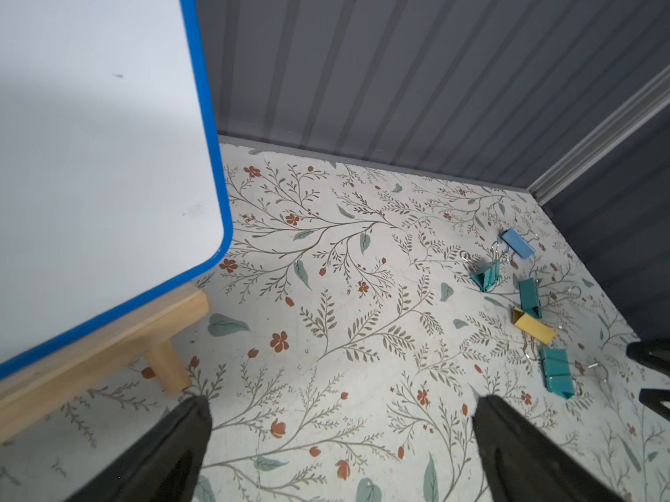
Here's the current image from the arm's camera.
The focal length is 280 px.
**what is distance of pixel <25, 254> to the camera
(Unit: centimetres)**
10.1

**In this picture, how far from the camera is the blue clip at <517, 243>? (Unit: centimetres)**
45.5

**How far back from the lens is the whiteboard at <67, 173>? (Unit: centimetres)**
10.1

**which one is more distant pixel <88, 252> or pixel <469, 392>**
pixel <469, 392>

